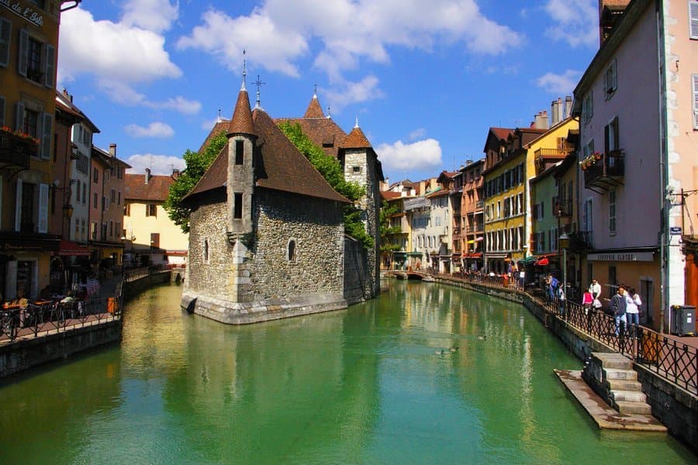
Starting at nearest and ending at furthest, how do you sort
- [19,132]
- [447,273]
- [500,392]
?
[500,392] → [19,132] → [447,273]

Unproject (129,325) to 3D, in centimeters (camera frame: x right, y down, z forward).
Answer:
(-940, 396, 2312)

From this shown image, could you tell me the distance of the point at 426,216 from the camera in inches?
2672

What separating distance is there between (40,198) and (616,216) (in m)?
19.4

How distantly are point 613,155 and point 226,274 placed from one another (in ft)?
53.5

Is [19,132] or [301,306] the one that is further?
[301,306]

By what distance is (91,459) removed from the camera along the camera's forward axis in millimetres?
9289

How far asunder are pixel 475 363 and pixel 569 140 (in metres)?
17.8

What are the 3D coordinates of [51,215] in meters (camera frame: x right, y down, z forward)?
(-13.33, -0.78, 24.25)

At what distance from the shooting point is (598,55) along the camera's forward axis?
1958cm

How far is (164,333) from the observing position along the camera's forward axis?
2112 centimetres

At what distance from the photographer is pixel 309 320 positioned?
25.0 m

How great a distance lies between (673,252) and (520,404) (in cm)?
601

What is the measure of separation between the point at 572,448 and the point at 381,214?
173 feet

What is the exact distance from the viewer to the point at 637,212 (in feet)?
54.4

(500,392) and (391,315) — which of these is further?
(391,315)

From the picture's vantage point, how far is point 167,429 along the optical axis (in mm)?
10758

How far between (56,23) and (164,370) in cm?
1274

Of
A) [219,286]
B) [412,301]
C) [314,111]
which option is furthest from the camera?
[314,111]

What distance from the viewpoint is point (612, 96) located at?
18.9 m

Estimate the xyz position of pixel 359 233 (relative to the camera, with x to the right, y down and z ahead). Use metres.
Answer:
(0.66, 0.07, 34.03)

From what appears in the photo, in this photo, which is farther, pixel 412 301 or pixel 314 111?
pixel 314 111

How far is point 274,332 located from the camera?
71.2 feet
